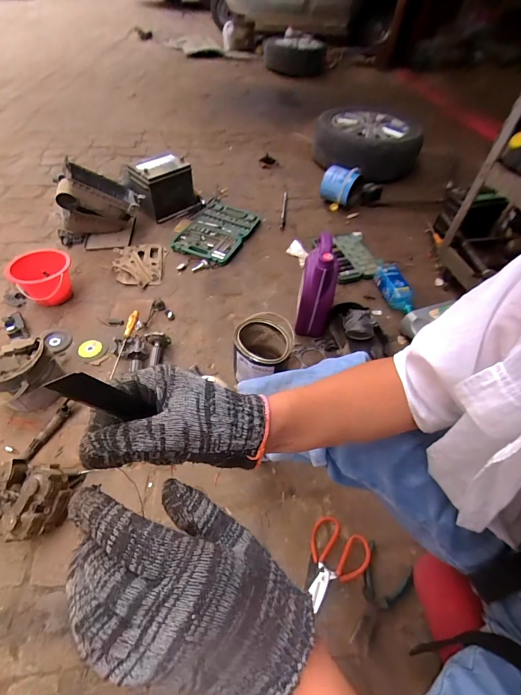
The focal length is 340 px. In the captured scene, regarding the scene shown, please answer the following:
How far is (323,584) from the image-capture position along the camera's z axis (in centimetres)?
68.1

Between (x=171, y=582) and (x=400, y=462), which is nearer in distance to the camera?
(x=171, y=582)

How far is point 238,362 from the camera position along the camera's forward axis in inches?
35.32

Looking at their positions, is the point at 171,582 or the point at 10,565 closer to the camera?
the point at 171,582

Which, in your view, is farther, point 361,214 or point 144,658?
point 361,214

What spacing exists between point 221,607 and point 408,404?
259mm

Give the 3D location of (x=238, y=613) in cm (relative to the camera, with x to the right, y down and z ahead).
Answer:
(-1.2, 14.3, 18.1)

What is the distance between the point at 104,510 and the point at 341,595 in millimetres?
684

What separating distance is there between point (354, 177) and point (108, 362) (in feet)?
4.26

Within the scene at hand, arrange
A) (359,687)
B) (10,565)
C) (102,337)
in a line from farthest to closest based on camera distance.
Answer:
(102,337)
(10,565)
(359,687)

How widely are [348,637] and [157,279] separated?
1.10 meters

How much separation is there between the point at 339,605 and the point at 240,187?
1.59 metres

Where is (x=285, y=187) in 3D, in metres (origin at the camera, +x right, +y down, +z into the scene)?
(0.126, -0.801, 1.683)

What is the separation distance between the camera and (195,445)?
0.22m

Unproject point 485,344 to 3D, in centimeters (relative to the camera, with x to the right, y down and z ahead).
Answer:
(18.7, -0.3, 27.9)

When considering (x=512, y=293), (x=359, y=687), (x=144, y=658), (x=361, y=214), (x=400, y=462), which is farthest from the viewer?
(x=361, y=214)

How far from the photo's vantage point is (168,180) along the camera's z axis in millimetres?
1351

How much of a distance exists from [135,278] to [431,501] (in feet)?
3.55

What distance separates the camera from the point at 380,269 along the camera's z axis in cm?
124.6

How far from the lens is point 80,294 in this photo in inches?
42.70

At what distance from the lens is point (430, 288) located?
4.255 ft

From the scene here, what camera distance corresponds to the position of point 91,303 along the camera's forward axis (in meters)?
1.07

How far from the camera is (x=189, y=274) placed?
1.23 m
